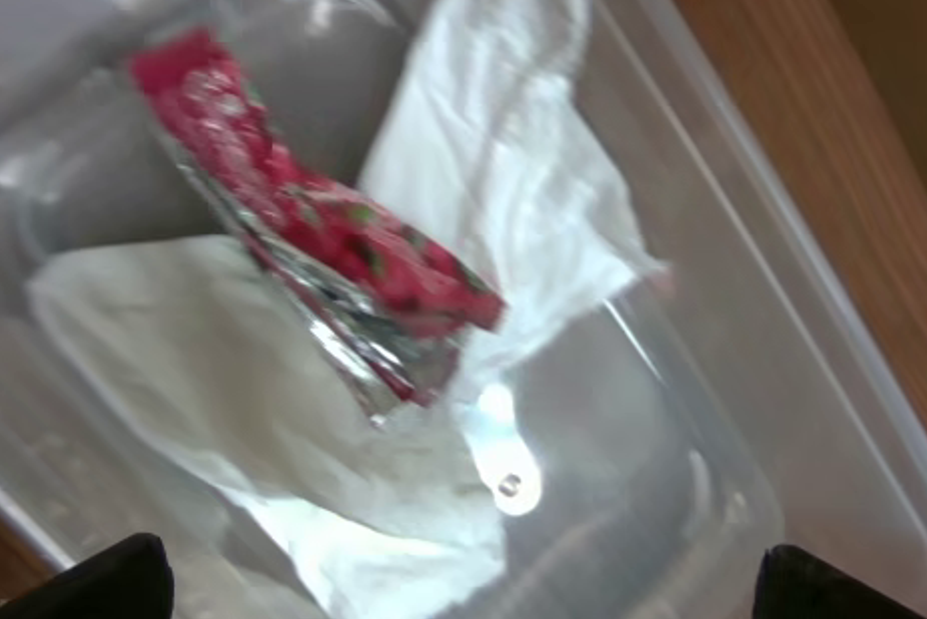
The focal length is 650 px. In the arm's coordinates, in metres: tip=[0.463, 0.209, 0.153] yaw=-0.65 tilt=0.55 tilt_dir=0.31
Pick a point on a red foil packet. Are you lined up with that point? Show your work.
Red foil packet: pixel (387, 295)
Spot straight below the gripper: (346, 449)
Error right in the picture ≈ 0.011 m
Error up in the picture ≈ 0.046 m
Picture right, in the arm's axes = (cos(yaw), sin(yaw)) = (cos(-0.65), sin(-0.65)) = (0.796, -0.605)
Picture up, in the arm's axes = (-sin(yaw), cos(yaw)) = (0.605, 0.796)
Move = error right × picture right + error up × picture up = 0.011 × (0.796, -0.605) + 0.046 × (0.605, 0.796) = (0.037, 0.030) m
New position = tip + move = (0.463, 0.209) + (0.037, 0.030) = (0.500, 0.239) m
Length of the move = √(0.037² + 0.030²) = 0.048 m
Lined up (within 0.02 m)? 0.048 ≥ 0.02, so no
